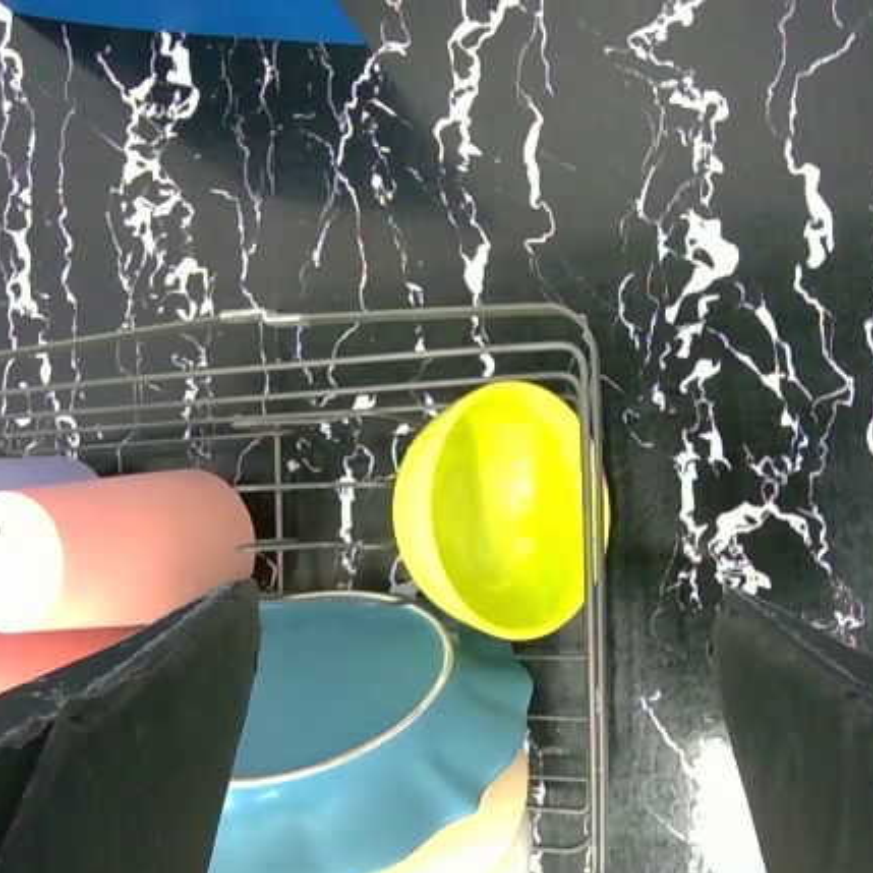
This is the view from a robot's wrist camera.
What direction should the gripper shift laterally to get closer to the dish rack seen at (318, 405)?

left

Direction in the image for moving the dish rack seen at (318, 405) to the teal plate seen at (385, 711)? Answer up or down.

down

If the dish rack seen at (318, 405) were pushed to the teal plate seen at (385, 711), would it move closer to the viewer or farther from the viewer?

closer

